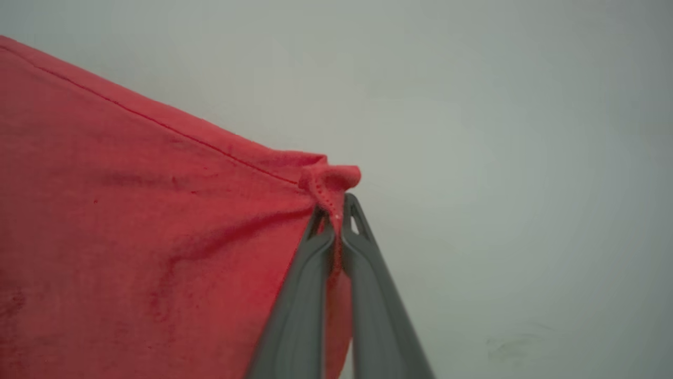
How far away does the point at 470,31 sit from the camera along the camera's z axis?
240mm

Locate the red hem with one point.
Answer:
(328, 182)

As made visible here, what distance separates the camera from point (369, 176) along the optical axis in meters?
0.32

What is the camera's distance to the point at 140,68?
320 mm

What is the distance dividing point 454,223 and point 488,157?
91 millimetres

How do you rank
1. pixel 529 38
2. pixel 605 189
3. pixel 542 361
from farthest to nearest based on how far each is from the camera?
pixel 542 361
pixel 605 189
pixel 529 38

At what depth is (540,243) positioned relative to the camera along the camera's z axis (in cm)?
32.5

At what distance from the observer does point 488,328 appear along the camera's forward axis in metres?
0.37

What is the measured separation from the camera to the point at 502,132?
291 millimetres

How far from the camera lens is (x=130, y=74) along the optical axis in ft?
1.06

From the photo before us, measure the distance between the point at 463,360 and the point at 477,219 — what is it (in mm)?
234

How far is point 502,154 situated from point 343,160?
18.9 centimetres

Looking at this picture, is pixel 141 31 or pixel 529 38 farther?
pixel 141 31

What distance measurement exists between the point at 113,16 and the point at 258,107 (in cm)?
21.7

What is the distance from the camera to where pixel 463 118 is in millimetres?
293

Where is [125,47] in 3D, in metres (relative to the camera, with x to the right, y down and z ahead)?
(-0.267, -0.177, 0.316)

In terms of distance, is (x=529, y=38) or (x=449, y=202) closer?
(x=529, y=38)

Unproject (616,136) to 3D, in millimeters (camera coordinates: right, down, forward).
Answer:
(324, -58, 279)
